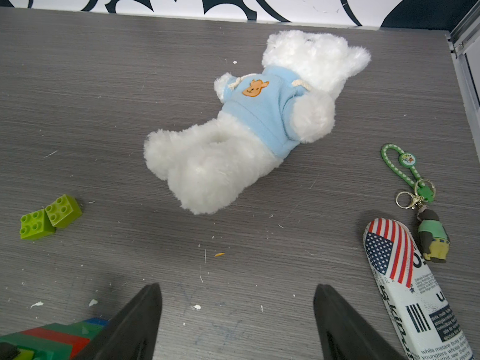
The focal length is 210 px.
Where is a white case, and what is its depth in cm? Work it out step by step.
Position in the image: (419, 310)
Opposite edges: (386, 309), (438, 283)
Apparent size = sqrt((438 - 386)^2 + (309 - 283)^2) = 58 px
Physical size: about 6.3 cm
Depth = focal length * physical size / apparent size = 210 * 6.3 / 58 = 22.8 cm
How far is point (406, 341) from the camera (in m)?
0.228
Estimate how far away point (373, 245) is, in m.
0.254
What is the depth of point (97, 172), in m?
0.344
